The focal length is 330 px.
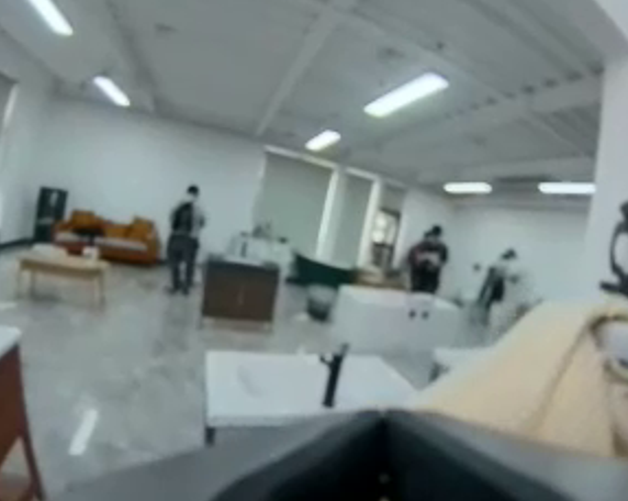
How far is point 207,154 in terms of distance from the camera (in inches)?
200.09

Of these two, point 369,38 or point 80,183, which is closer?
point 369,38

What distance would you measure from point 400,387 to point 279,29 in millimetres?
2901

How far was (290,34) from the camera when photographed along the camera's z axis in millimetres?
2622

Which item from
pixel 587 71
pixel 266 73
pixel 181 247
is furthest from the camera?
pixel 181 247

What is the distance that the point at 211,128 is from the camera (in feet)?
16.426

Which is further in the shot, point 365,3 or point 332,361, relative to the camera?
point 365,3

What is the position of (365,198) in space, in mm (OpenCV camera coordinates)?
(765, -783, 4893)

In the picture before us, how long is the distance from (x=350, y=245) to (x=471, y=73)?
3123mm

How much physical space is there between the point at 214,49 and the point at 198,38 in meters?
0.222

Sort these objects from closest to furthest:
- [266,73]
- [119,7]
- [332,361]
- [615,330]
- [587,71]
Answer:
[615,330] → [332,361] → [587,71] → [119,7] → [266,73]

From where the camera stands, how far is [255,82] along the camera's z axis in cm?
384.0

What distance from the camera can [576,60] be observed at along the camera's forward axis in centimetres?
174.3

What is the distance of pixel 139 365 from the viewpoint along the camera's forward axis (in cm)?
241.3

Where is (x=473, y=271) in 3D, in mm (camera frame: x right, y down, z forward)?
(2463, 335, 4731)

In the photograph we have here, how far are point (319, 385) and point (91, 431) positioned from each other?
4.821 ft

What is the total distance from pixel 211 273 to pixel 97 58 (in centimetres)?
316.4

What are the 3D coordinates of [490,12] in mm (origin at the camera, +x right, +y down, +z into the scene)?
(1084, -1573, 1659)

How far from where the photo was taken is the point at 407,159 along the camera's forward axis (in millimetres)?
4662

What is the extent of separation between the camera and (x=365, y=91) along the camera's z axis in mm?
3460

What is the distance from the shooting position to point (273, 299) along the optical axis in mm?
3494

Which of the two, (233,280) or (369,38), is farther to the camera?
(233,280)

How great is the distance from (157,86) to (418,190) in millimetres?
4166
